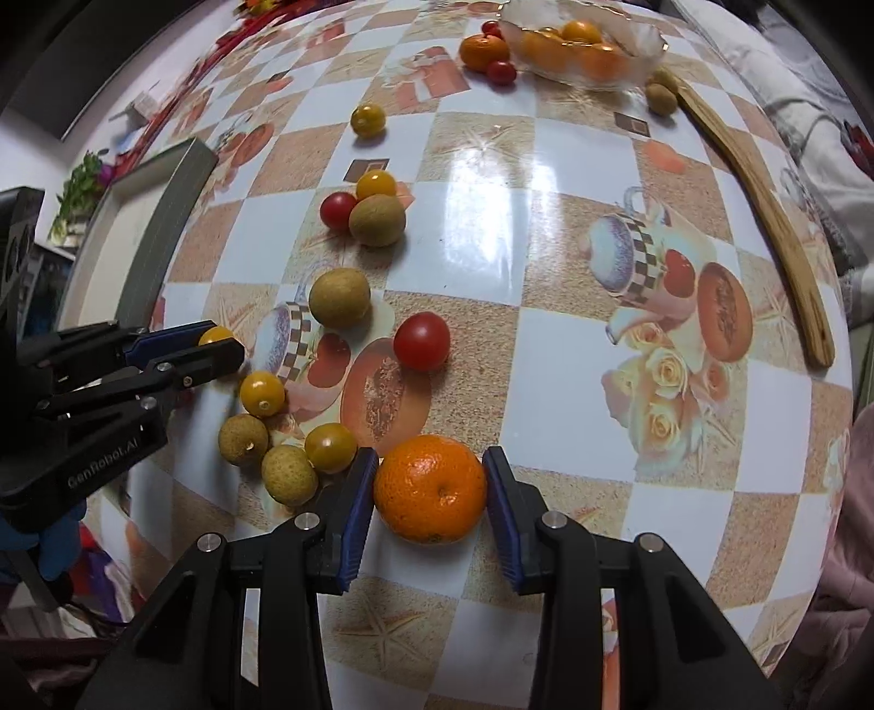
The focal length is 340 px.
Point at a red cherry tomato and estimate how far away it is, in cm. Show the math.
Location: (423, 336)
Edges: (421, 312), (421, 371)
Span in the image = 371 - 312 = 59 px
Physical span ≈ 2.3 cm
Distance from the camera = focal length × physical span / span in the image = 340 × 2.3 / 59 = 13.3 cm
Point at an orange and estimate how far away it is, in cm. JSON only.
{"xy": [429, 484], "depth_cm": 9.8}
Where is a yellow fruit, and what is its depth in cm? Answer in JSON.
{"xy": [262, 392], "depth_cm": 14.1}
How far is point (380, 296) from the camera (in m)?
0.155
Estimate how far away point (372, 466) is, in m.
0.106
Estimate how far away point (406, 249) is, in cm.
15.6
